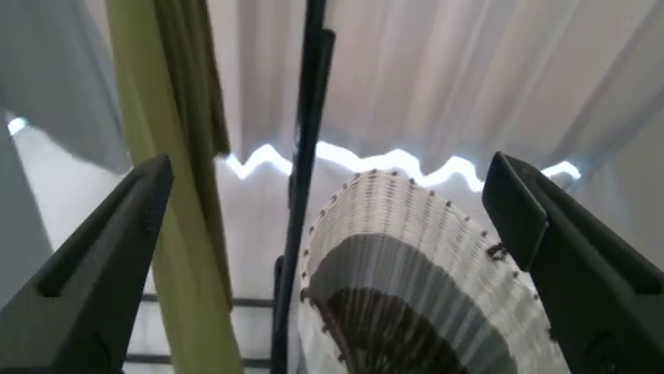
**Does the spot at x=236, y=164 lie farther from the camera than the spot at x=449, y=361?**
yes

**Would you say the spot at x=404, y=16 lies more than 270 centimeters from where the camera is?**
no

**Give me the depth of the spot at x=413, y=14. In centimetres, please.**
107.4 centimeters

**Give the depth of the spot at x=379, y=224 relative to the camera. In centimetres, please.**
84.4 centimeters

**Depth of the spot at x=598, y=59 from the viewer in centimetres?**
119.4 centimeters

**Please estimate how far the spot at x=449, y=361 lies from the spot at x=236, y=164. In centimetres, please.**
83.3 centimeters

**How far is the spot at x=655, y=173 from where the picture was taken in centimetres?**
116.9 centimeters

